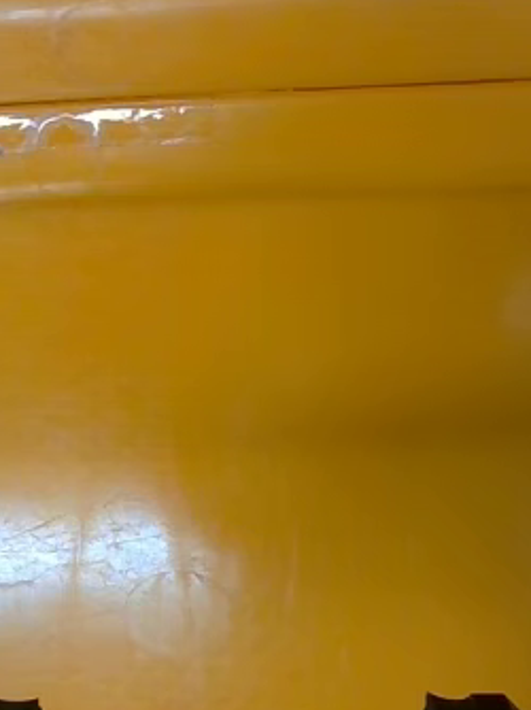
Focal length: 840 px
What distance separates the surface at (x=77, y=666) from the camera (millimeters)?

That's 249 mm.

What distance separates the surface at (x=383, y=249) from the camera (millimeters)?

That's 195 mm.

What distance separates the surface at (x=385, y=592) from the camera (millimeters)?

That's 238 mm.

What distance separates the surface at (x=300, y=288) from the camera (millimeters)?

That's 199 mm.

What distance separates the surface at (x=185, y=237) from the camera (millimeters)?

That's 193 mm.

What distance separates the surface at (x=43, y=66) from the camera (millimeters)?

That's 117 mm.

